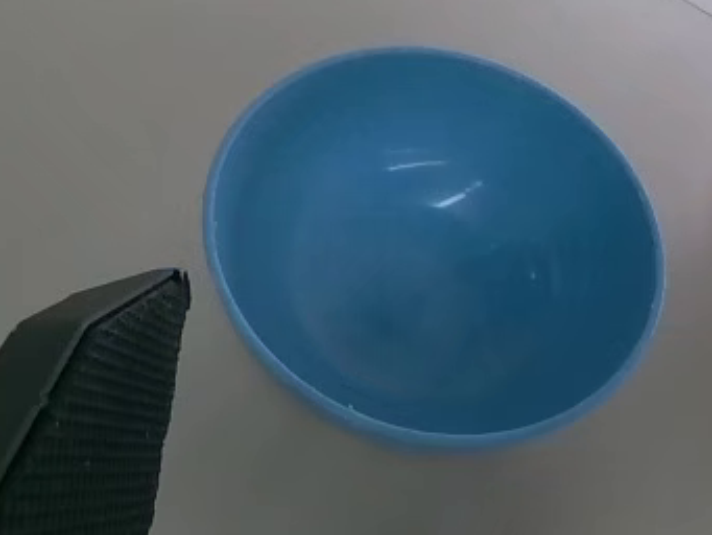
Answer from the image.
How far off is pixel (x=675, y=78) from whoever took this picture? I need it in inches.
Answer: 13.6 inches
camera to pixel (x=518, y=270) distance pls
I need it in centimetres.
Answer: 26.7 centimetres
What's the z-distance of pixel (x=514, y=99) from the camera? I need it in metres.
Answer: 0.267 metres
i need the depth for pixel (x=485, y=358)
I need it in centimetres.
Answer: 25.1 centimetres
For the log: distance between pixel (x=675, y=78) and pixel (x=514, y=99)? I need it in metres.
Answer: 0.120 metres
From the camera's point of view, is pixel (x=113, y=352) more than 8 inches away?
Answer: No
